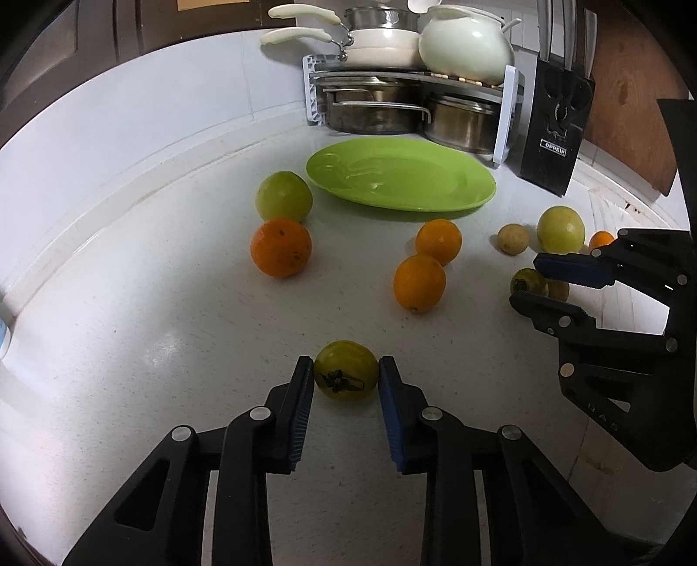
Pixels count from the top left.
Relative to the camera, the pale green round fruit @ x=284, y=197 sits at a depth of 19.6 cm.
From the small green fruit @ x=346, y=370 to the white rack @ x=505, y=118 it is 37.8 cm.
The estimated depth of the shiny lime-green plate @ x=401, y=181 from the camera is 27.5 cm.
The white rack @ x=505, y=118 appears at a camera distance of 25.5 cm.
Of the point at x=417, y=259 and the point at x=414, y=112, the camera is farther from the point at x=414, y=112.
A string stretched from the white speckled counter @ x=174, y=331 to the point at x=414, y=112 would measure 50.6 cm.
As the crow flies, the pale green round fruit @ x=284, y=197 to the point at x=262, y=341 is 11.3 cm.
